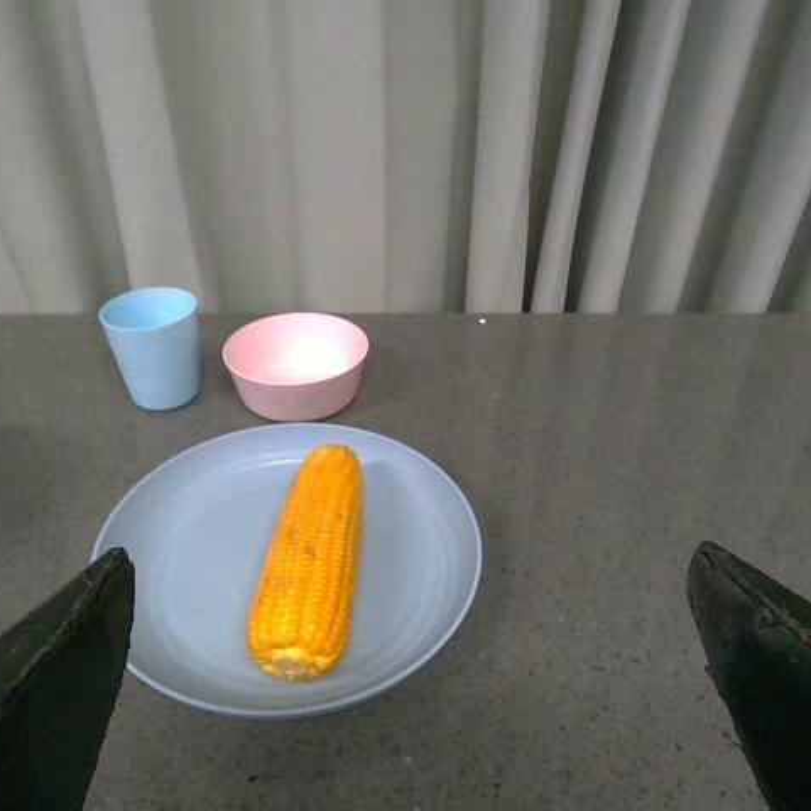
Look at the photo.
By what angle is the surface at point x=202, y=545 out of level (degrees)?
0
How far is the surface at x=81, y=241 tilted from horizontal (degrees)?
88
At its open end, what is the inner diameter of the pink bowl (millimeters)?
111
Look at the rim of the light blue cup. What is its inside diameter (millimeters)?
75
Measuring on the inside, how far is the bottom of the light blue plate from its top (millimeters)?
22
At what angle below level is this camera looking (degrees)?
33
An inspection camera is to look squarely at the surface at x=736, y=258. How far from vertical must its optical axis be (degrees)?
89
